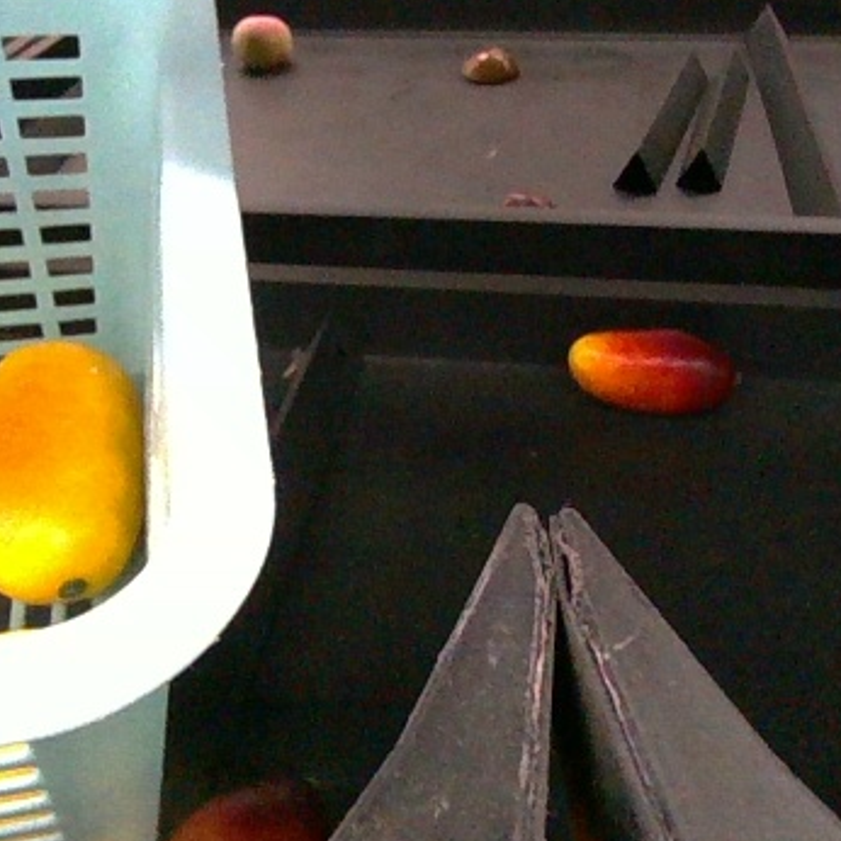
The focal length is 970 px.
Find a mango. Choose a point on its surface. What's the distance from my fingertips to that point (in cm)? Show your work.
Where the fingertips would meet: at (541, 542), depth ≈ 10.0 cm
Mango: at (662, 373), depth ≈ 72.0 cm
Ahead = object depth - fingertip depth = 72.0 - 10.0 = 62.0 cm
Right of the fingertips ≈ 13.8 cm
Down from the fingertips ≈ 1.3 cm
Distance = √(ahead² + right² + down²) = √(62.0² + 13.8² + 1.3²) = 63.5 cm
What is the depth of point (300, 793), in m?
0.455
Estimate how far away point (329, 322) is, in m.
0.787
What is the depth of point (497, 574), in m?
0.085
